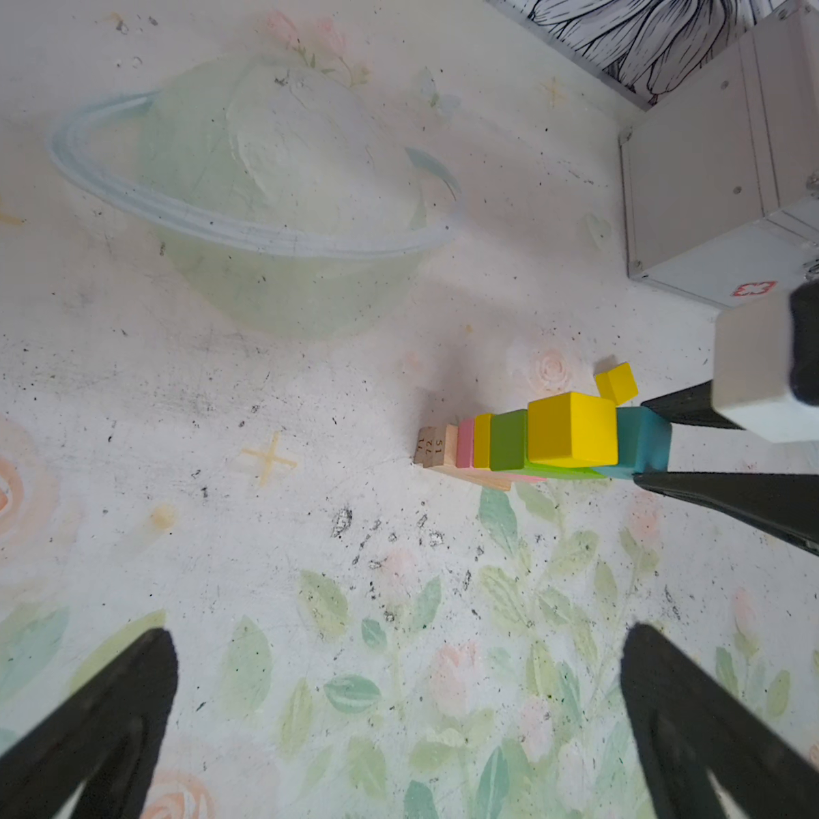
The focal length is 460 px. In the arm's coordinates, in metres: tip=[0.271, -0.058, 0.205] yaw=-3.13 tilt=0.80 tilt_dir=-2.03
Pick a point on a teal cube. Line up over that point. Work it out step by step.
Teal cube: pixel (643, 430)
Where the gripper would land: (253, 563)
Gap right in the picture ≈ 0.158 m
Gap up in the picture ≈ 0.062 m
Picture right, in the arm's axes = (cos(yaw), sin(yaw)) = (cos(-3.13), sin(-3.13)) = (-1.000, -0.012)
Picture up, in the arm's axes = (-sin(yaw), cos(yaw)) = (0.012, -1.000)
Move = gap right * picture right + gap up * picture up = 0.158 * (-1.000, -0.012) + 0.062 * (0.012, -1.000) = (-0.157, -0.064) m
New position = tip + move = (0.271, -0.058) + (-0.157, -0.064) = (0.114, -0.122) m
Distance to move = sqrt((-0.157)^2 + (-0.064)^2) = 0.170 m
Lined up already (within 0.02 m)? 0.170 >= 0.02, so no
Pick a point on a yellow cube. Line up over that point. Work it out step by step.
Yellow cube: pixel (570, 422)
Where the gripper would land: (253, 563)
Gap right in the picture ≈ 0.118 m
Gap up in the picture ≈ 0.064 m
Picture right, in the arm's axes = (cos(yaw), sin(yaw)) = (cos(-3.13), sin(-3.13)) = (-1.000, -0.012)
Picture up, in the arm's axes = (-sin(yaw), cos(yaw)) = (0.012, -1.000)
Move = gap right * picture right + gap up * picture up = 0.118 * (-1.000, -0.012) + 0.064 * (0.012, -1.000) = (-0.117, -0.065) m
New position = tip + move = (0.271, -0.058) + (-0.117, -0.065) = (0.154, -0.123) m
Distance to move = sqrt((-0.117)^2 + (-0.065)^2) = 0.134 m
Lined up already (within 0.02 m)? 0.134 >= 0.02, so no
